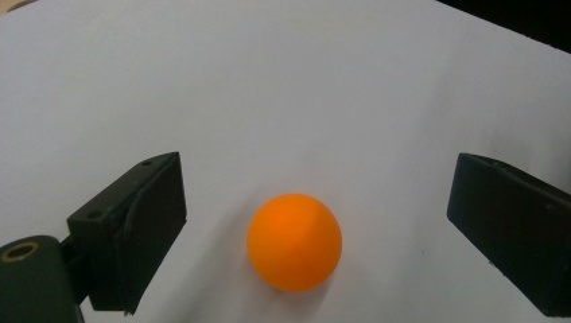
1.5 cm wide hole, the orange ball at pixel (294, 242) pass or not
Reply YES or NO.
NO.

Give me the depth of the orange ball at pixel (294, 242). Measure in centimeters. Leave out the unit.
11.0

